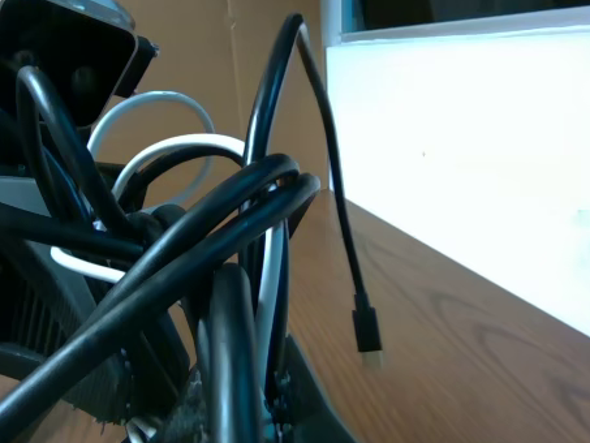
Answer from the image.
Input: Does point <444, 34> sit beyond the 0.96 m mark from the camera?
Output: No.
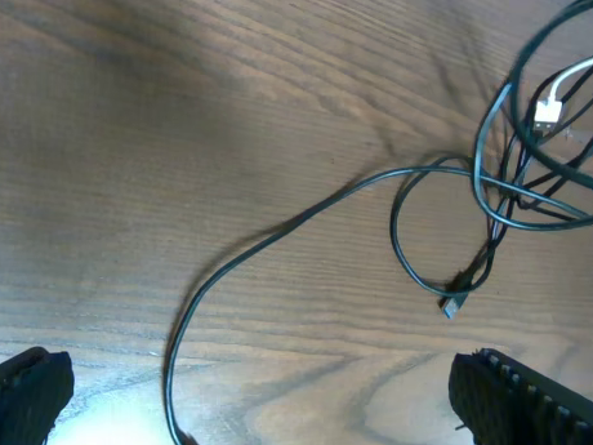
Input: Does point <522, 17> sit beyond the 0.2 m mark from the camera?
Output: Yes.
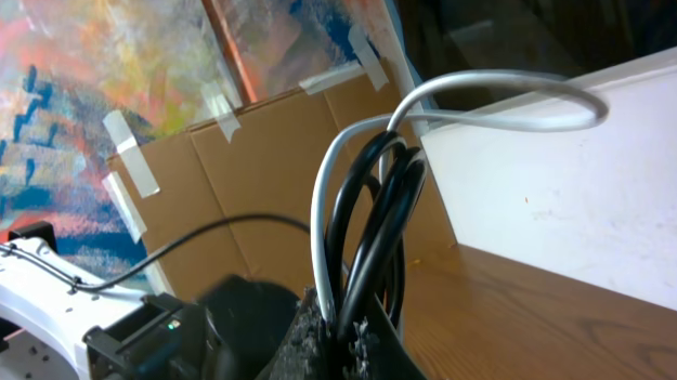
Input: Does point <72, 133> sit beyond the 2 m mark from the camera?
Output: No.
